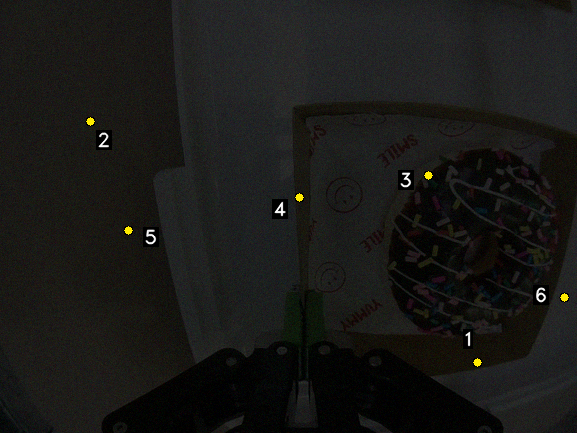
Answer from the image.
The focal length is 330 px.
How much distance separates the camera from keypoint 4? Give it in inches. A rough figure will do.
~6 in

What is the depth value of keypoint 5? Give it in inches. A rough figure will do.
~7 in

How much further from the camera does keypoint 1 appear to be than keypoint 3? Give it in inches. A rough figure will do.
~1 in

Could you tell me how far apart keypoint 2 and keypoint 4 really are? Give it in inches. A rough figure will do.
~5 in

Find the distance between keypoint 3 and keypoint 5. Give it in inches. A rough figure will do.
~6 in

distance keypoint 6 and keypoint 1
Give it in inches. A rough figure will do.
~4 in

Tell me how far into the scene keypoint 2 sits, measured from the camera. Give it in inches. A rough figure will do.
~6 in

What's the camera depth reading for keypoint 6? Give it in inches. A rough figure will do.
~7 in

